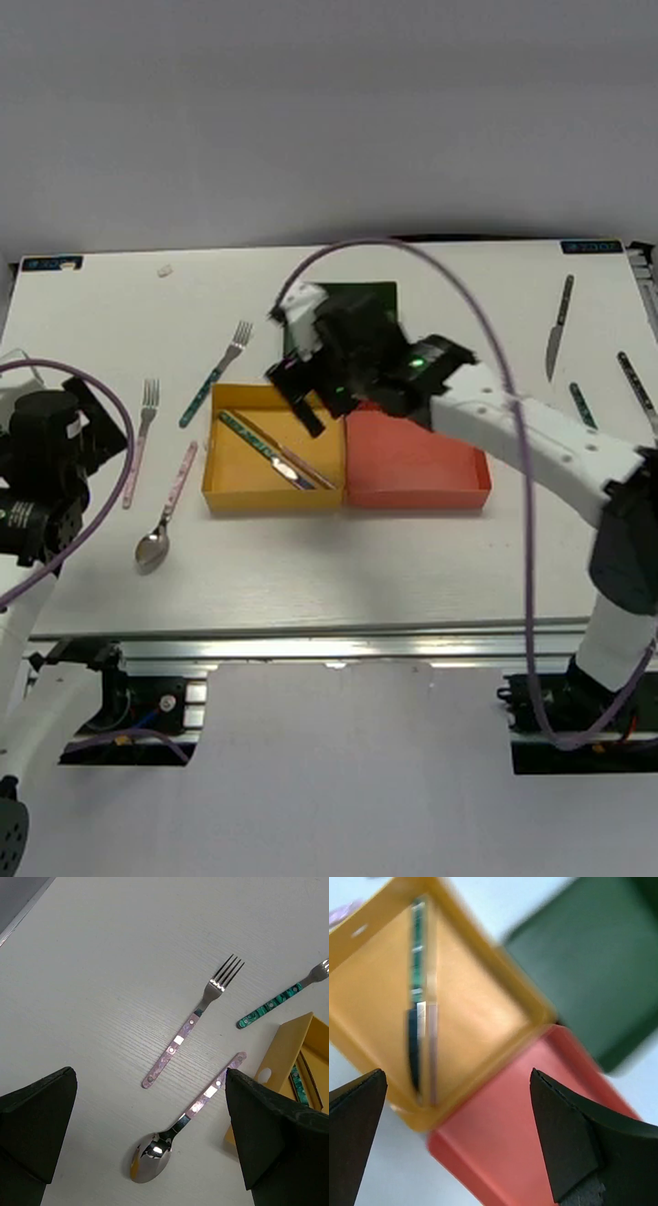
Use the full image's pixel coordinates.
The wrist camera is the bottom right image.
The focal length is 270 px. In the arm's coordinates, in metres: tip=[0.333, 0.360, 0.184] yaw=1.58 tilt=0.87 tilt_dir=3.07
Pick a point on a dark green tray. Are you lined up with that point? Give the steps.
Dark green tray: pixel (598, 966)
Where the gripper would land if it went straight down: (450, 1055)
Error right in the picture ≈ 0.183 m
Error up in the picture ≈ 0.111 m
Picture right, in the arm's axes = (cos(yaw), sin(yaw)) = (cos(1.58), sin(1.58)) = (-0.009, 1.000)
Picture up, in the arm's axes = (-sin(yaw), cos(yaw)) = (-1.000, -0.009)
Move = error right × picture right + error up × picture up = 0.183 × (-0.009, 1.000) + 0.111 × (-1.000, -0.009) = (-0.113, 0.182) m
Target = tip + move = (0.333, 0.360) + (-0.113, 0.182) = (0.220, 0.542) m
Length of the move = √((-0.113)² + 0.182²) = 0.214 m
Lined up (within 0.02 m)? 0.214 ≥ 0.02, so no
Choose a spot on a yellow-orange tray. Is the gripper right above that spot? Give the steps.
Yellow-orange tray: pixel (352, 1008)
Where the gripper would land if it went straight down: (450, 1055)
Error right in the picture ≈ -0.113 m
Error up in the picture ≈ 0.055 m
Picture right, in the arm's axes = (cos(yaw), sin(yaw)) = (cos(1.58), sin(1.58)) = (-0.009, 1.000)
Picture up, in the arm's axes = (-sin(yaw), cos(yaw)) = (-1.000, -0.009)
Move = error right × picture right + error up × picture up = -0.113 × (-0.009, 1.000) + 0.055 × (-1.000, -0.009) = (-0.054, -0.113) m
Target = tip + move = (0.333, 0.360) + (-0.054, -0.113) = (0.279, 0.247) m
Length of the move = √((-0.054)² + (-0.113)²) = 0.125 m
Lined up (within 0.02 m)? 0.125 ≥ 0.02, so no
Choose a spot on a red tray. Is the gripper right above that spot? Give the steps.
Red tray: pixel (523, 1124)
Where the gripper would land if it went straight down: (450, 1055)
Error right in the picture ≈ 0.091 m
Error up in the picture ≈ -0.086 m
Picture right, in the arm's axes = (cos(yaw), sin(yaw)) = (cos(1.58), sin(1.58)) = (-0.009, 1.000)
Picture up, in the arm's axes = (-sin(yaw), cos(yaw)) = (-1.000, -0.009)
Move = error right × picture right + error up × picture up = 0.091 × (-0.009, 1.000) + (-0.086) × (-1.000, -0.009) = (0.085, 0.092) m
Target = tip + move = (0.333, 0.360) + (0.085, 0.092) = (0.418, 0.452) m
Length of the move = √(0.085² + 0.092²) = 0.125 m
Lined up (within 0.02 m)? 0.125 ≥ 0.02, so no
